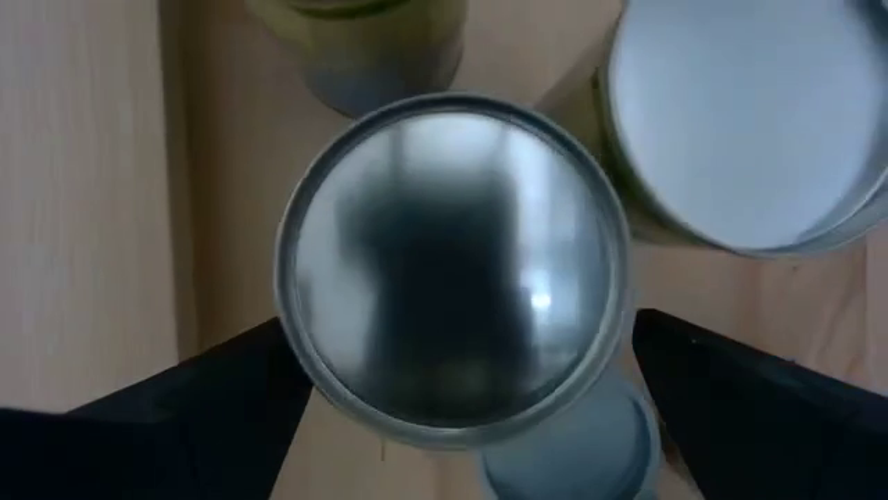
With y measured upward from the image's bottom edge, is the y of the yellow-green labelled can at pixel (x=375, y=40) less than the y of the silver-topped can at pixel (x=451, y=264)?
no

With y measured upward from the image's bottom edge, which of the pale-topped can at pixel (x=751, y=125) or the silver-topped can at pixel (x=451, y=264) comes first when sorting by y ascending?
the silver-topped can

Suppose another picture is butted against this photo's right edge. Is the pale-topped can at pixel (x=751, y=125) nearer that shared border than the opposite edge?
yes

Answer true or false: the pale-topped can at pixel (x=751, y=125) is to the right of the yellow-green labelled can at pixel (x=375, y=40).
true

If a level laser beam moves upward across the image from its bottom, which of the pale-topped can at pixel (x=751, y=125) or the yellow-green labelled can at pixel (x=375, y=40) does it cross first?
the pale-topped can

